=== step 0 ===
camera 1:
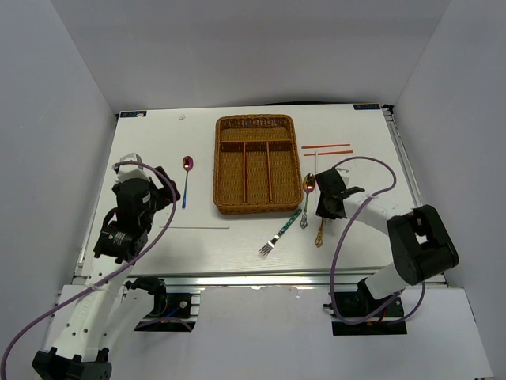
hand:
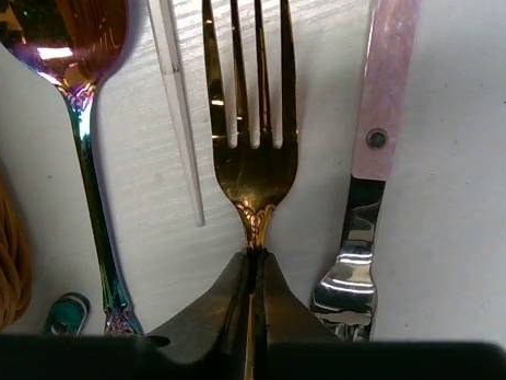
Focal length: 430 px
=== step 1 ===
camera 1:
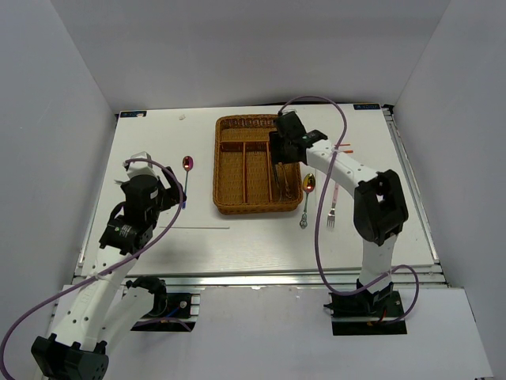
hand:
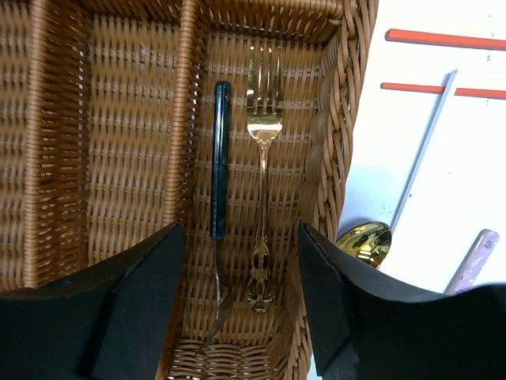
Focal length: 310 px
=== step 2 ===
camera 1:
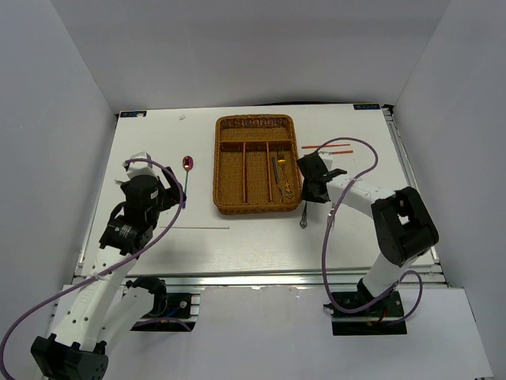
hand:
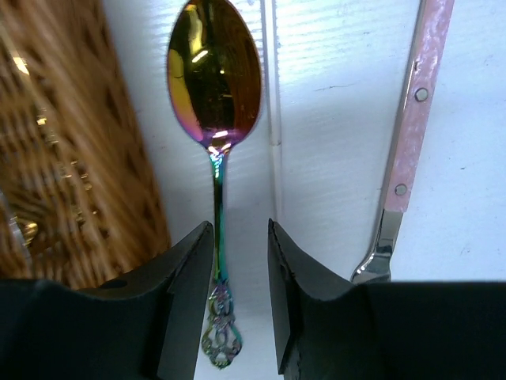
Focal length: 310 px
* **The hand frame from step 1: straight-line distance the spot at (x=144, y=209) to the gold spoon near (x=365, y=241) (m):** 0.17
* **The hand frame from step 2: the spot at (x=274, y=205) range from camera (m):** 0.17
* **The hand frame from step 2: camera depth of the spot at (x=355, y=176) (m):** 0.16
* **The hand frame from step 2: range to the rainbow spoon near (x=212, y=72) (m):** 0.13
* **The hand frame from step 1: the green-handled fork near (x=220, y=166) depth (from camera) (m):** 0.23
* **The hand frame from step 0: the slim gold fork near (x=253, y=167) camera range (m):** 0.13
